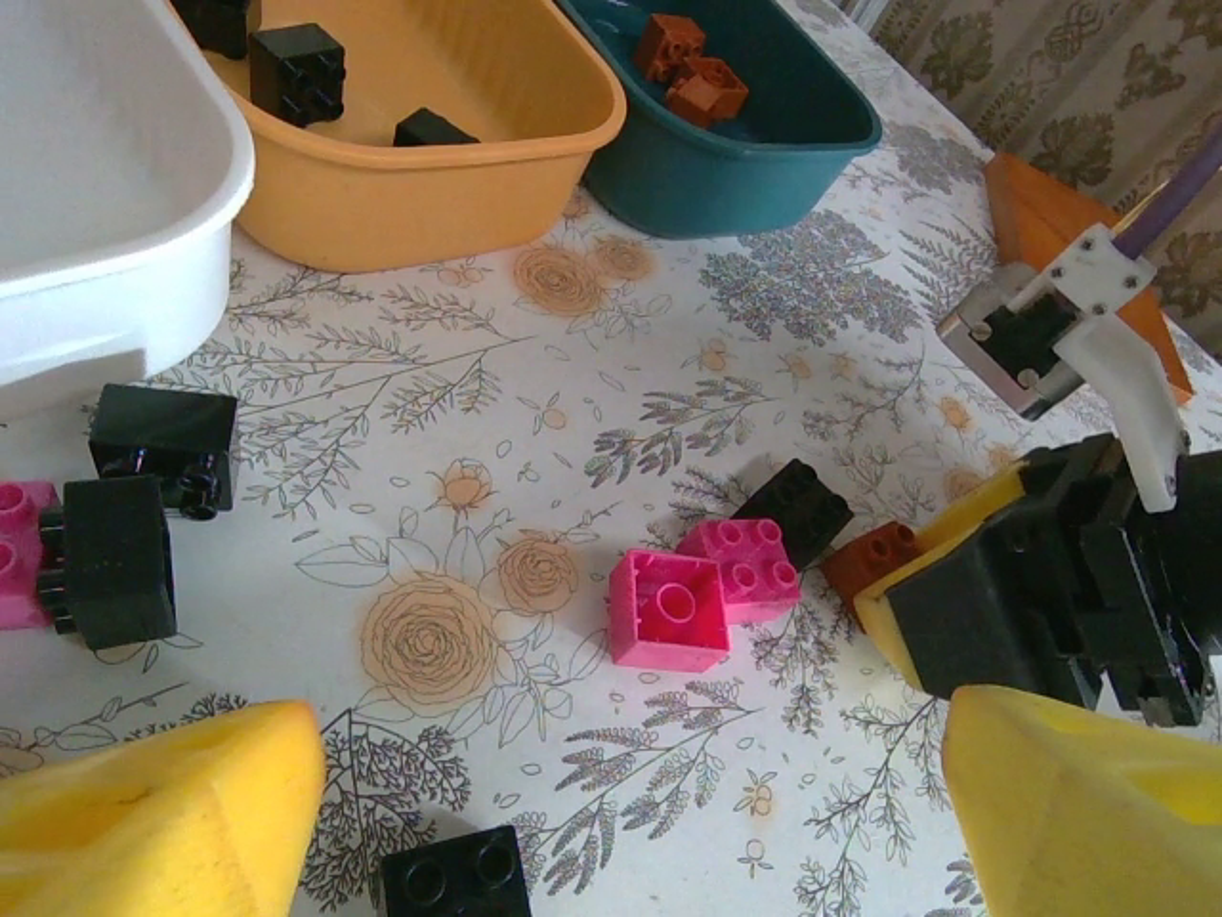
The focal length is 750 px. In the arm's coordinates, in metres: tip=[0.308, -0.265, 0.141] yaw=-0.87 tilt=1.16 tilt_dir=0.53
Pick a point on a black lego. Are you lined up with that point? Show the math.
Black lego: at (453, 881)
Where the gripper would land if it went straight down: (469, 876)
Offset right in the picture: about -0.003 m
Offset up in the picture: about -0.002 m
Picture right, in the arm's axes = (cos(yaw), sin(yaw)) = (cos(-0.87), sin(-0.87)) = (0.645, -0.764)
Picture up, in the arm's axes = (-sin(yaw), cos(yaw)) = (0.764, 0.645)
Move = offset right * picture right + offset up * picture up = -0.003 * (0.645, -0.764) + (-0.002) * (0.764, 0.645) = (-0.003, 0.001) m
New position = tip + move = (0.308, -0.265) + (-0.003, 0.001) = (0.305, -0.264) m
Length of the move = sqrt((-0.003)^2 + 0.001^2) = 0.003 m
Lined up (within 0.02 m)? 0.003 < 0.02, so yes
